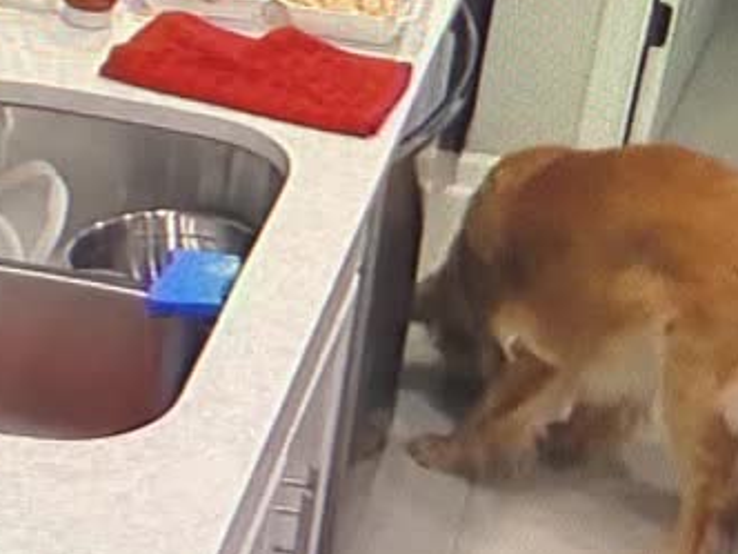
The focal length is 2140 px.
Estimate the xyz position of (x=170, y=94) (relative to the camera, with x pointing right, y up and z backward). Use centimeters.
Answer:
(-19, 17, -202)

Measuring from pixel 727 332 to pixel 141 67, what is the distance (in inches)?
35.5

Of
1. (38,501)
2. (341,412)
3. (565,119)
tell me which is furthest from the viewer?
(565,119)

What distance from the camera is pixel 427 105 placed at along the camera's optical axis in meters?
2.33

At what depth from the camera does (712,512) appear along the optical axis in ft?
9.01

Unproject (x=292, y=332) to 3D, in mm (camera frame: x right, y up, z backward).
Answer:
(-60, -44, -1702)

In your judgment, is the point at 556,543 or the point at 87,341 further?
the point at 556,543

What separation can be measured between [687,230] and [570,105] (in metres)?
0.77

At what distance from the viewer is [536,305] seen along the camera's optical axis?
275cm

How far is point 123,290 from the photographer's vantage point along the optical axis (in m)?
1.81

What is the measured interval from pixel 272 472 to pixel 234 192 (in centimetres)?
38

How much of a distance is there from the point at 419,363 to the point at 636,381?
0.49m

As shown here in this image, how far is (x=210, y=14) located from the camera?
2.16 m

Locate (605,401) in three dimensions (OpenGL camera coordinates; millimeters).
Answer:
(308, -162, -2785)

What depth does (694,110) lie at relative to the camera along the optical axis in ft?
12.9

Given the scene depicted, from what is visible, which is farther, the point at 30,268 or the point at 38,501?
the point at 30,268

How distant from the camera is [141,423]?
1.87 meters

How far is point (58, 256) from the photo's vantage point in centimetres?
204

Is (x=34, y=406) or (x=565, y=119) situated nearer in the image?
(x=34, y=406)

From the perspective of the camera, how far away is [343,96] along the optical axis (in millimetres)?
2032

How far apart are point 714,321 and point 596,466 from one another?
0.46 meters

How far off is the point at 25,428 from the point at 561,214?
3.42ft

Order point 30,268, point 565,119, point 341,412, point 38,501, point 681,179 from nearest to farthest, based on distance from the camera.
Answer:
point 38,501 < point 30,268 < point 341,412 < point 681,179 < point 565,119
